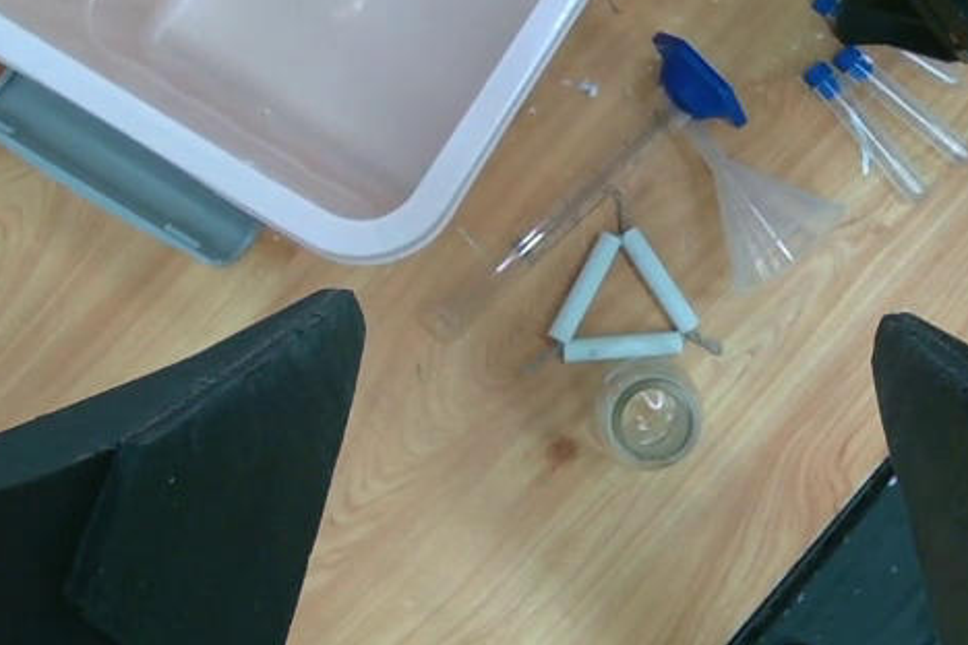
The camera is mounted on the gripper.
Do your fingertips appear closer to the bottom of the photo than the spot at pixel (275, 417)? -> nope
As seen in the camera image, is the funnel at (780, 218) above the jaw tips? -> yep
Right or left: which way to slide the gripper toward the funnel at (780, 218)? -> right
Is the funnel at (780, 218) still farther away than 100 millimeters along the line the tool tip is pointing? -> yep
